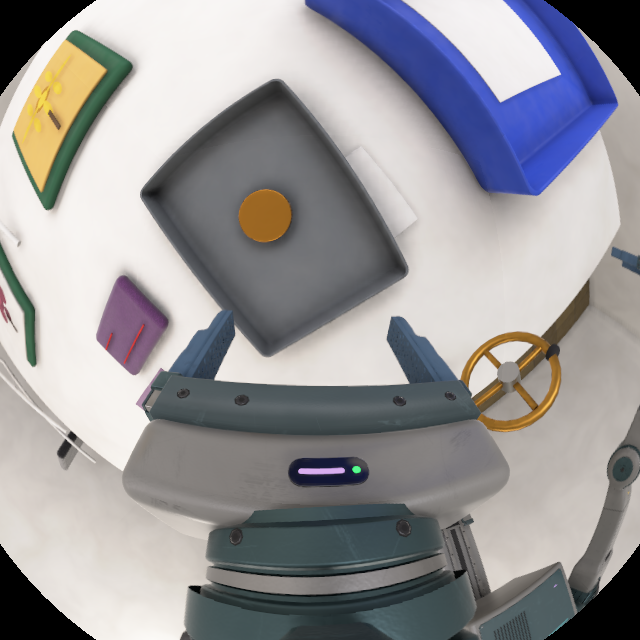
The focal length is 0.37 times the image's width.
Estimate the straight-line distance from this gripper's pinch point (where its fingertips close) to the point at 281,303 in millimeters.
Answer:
128

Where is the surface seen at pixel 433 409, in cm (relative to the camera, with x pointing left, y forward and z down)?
(-3.7, 6.7, 2.9)

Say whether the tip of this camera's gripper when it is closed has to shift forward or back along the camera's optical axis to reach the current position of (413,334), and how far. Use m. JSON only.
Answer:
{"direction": "back", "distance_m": 0.025}

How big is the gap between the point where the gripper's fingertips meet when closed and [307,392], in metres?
0.09

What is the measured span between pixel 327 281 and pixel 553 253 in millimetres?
424

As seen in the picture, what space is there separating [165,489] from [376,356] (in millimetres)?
323

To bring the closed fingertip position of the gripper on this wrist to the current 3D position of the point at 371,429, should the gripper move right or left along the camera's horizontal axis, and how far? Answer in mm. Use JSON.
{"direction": "right", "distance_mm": 20}

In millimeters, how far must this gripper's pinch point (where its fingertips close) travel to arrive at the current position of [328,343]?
162

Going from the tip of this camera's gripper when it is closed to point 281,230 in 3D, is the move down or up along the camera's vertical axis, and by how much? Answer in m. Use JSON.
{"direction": "up", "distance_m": 0.098}

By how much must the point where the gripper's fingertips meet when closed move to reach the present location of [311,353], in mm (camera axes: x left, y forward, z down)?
(7, 165, 43)

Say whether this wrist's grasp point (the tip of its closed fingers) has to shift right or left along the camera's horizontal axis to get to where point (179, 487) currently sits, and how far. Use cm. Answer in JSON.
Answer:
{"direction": "left", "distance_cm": 2.7}

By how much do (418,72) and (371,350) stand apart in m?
0.37

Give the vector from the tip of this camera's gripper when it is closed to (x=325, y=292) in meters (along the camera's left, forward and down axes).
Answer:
(-0.012, 0.115, -0.037)

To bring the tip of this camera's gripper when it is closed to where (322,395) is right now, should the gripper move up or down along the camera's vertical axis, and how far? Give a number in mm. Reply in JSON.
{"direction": "down", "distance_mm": 20}

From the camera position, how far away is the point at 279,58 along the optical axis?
0.15m

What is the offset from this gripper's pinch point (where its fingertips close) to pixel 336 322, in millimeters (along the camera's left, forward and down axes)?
(-27, 144, -1)

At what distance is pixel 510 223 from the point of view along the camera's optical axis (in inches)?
9.74

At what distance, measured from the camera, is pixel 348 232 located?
24.8cm

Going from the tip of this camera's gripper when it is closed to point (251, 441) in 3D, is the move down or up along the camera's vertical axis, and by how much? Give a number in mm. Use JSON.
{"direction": "down", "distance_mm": 27}

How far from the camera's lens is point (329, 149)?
199 mm
